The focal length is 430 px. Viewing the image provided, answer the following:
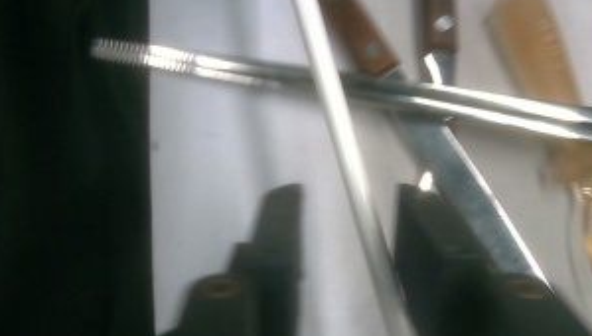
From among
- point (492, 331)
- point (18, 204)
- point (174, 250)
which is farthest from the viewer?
point (18, 204)

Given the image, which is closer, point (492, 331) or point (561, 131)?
point (492, 331)

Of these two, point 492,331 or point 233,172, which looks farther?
point 233,172

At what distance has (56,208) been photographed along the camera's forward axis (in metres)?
0.173

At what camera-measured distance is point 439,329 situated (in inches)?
3.00

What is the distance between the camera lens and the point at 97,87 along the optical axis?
17.4 centimetres

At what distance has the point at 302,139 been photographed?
16.3 centimetres

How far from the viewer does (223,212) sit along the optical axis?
0.510 feet

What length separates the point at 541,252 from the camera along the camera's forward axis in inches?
6.25

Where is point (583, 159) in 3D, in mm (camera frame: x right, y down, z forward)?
(110, -3, 160)

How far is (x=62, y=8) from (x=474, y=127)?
17.7cm

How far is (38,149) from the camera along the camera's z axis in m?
0.180

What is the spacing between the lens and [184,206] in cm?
15.5

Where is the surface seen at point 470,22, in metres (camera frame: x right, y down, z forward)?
(0.074, -0.061, 0.180)

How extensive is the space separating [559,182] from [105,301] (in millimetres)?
180

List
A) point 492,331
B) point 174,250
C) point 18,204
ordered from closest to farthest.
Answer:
point 492,331, point 174,250, point 18,204

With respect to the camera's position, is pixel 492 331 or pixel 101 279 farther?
pixel 101 279

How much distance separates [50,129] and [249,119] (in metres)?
0.084

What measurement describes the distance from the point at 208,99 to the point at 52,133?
69mm

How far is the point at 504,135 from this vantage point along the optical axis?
0.555 ft

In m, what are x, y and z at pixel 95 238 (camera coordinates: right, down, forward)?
(-0.076, 0.027, 0.165)

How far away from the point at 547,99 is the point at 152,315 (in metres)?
0.165

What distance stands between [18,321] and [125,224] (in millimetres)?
60
